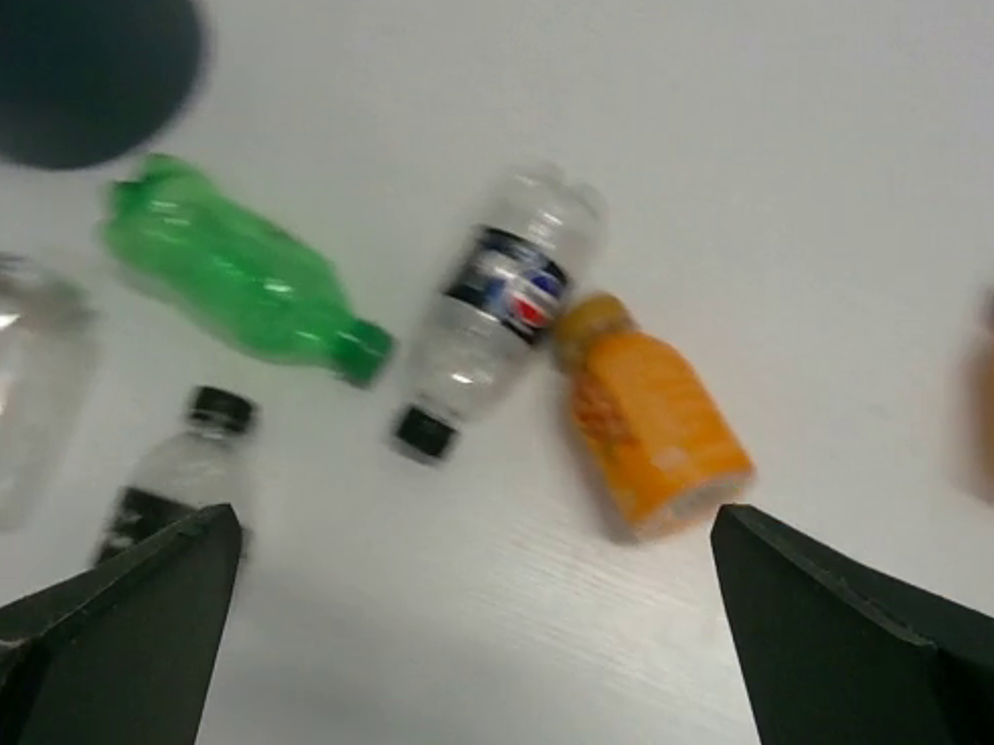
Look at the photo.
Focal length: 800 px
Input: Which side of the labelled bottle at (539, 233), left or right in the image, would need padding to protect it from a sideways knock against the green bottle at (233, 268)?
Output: left
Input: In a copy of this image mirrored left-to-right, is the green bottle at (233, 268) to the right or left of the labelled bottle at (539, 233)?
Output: right
